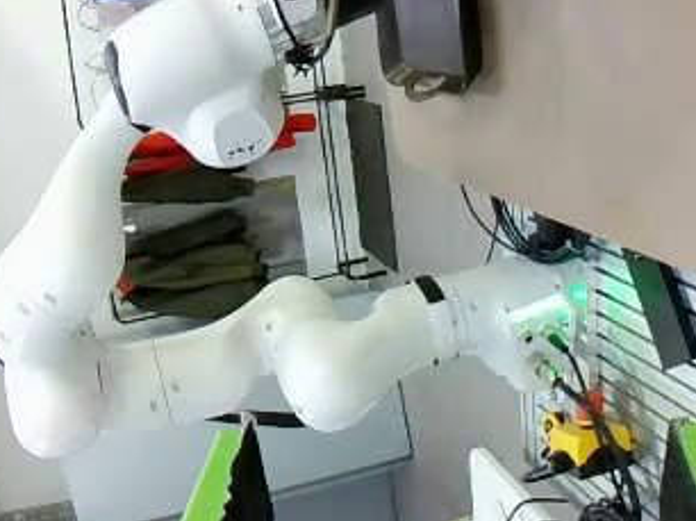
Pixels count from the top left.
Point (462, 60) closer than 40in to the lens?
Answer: Yep.
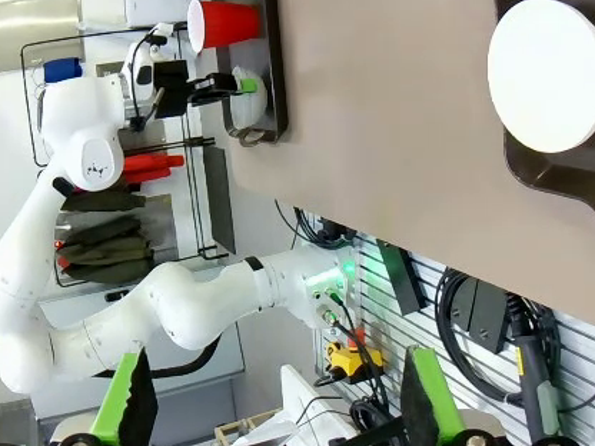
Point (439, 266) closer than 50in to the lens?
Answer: Yep.
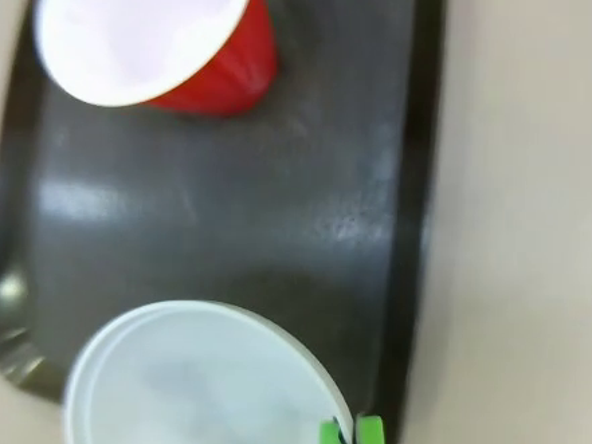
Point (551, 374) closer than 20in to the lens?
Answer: Yep.
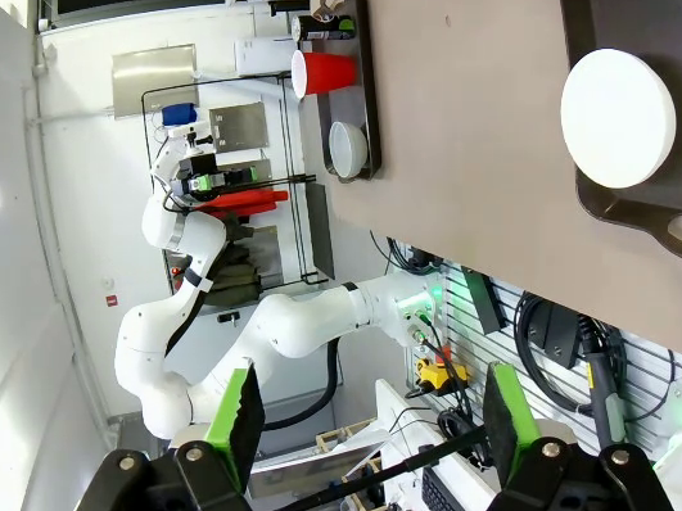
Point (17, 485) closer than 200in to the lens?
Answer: Yep.
